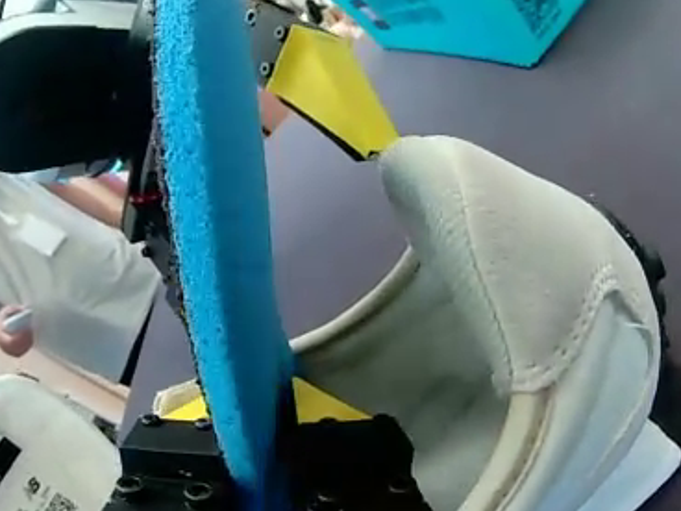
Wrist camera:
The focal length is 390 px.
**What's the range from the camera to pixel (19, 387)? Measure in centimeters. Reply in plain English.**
Roughly 8.6 cm from the viewpoint.

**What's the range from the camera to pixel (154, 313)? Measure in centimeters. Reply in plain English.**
Roughly 68.0 cm from the viewpoint.

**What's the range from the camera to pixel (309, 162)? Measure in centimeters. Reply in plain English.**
Roughly 50.0 cm from the viewpoint.

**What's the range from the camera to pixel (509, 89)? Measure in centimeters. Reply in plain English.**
Roughly 25.3 cm from the viewpoint.

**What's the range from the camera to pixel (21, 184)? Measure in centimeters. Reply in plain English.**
Roughly 65.7 cm from the viewpoint.

